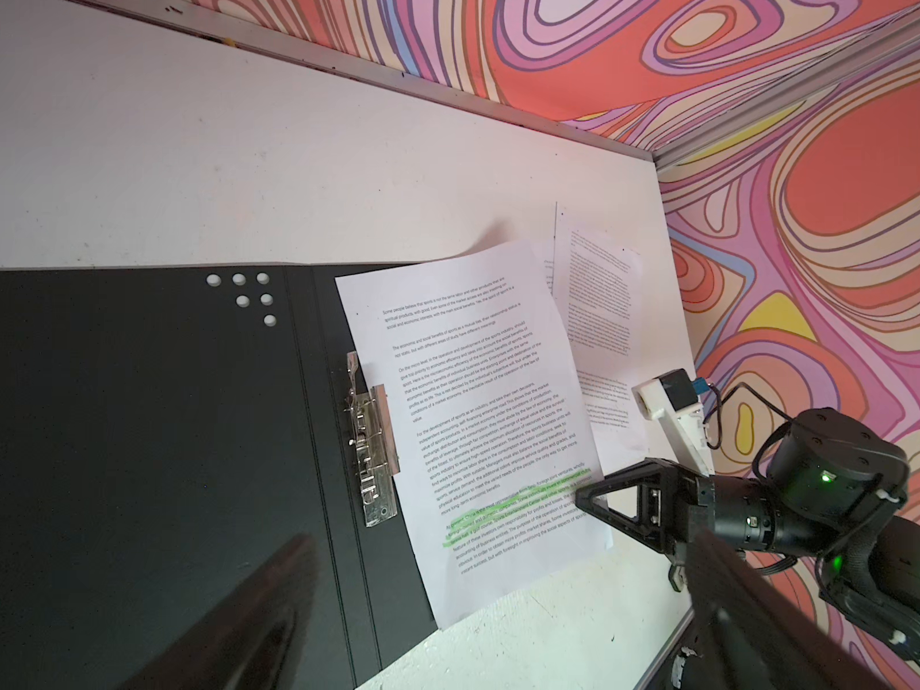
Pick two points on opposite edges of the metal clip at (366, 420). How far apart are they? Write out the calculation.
True size ≈ 13.3 cm
Edges: (354, 351), (385, 519)
Apparent size = √((385 - 354)² + (519 - 351)²) = 171 px
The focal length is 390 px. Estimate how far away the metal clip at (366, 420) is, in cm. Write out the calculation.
Depth = focal length × true size / apparent size = 390 × 13.3 / 171 = 30.3 cm
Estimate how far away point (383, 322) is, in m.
0.344
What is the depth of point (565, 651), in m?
0.435
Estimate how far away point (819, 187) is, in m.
0.610
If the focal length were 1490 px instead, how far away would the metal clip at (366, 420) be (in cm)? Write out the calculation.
Depth = focal length × true size / apparent size = 1490 × 13.3 / 171 = 115.9 cm
